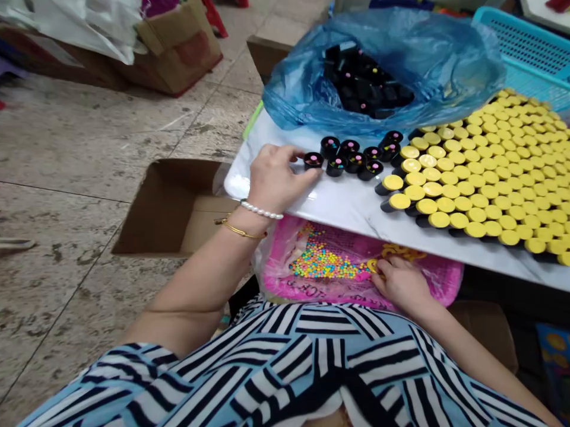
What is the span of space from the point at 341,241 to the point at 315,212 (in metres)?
0.153

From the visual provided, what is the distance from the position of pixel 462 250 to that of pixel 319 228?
0.273 meters

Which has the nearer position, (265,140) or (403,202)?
(403,202)

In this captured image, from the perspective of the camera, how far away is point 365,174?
30.4 cm

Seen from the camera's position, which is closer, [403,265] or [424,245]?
[424,245]

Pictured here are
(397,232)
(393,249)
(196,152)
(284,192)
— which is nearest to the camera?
(284,192)

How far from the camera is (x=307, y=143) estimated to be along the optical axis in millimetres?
335

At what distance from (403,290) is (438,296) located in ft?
0.321

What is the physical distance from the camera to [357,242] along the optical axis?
40.5 centimetres

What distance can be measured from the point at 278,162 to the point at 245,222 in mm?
109

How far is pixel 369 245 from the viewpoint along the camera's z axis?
39.9cm

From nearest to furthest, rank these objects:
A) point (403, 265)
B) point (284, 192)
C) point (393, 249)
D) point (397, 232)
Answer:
1. point (284, 192)
2. point (397, 232)
3. point (403, 265)
4. point (393, 249)

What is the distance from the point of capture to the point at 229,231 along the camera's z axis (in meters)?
0.265

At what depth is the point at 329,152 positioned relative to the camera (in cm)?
30.5

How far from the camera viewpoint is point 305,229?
16.57 inches

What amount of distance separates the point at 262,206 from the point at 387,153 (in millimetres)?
242

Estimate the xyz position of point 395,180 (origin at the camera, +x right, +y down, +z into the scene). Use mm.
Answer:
(165, -66, 261)

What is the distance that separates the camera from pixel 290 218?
35.0 centimetres

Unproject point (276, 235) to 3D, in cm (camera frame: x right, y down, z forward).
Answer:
(-1.3, 5.0, 34.2)

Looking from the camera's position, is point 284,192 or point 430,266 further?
point 430,266

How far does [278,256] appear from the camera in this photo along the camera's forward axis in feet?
1.145

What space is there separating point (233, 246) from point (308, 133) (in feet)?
0.917

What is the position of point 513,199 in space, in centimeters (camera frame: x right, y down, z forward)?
(38.0, -3.0, 24.0)
